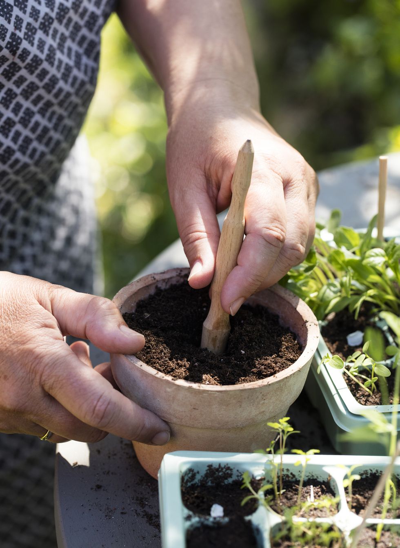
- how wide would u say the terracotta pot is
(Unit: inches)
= 4.2
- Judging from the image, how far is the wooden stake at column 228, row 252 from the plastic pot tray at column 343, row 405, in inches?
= 4.6
